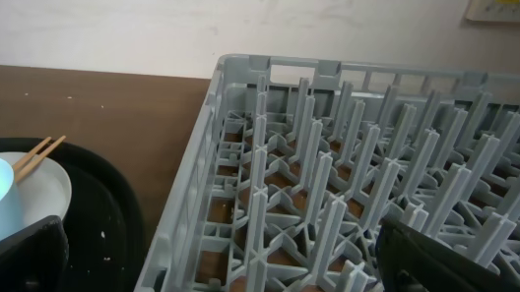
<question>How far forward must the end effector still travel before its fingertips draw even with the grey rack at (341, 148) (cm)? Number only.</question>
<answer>26.5</answer>
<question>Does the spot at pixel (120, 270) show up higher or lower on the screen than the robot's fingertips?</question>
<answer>lower</answer>
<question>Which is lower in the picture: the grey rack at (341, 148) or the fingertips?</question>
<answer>the fingertips</answer>
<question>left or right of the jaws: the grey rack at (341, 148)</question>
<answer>right</answer>
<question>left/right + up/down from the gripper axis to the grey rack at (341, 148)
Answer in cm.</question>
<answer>right by 14.9 and down by 12.4</answer>
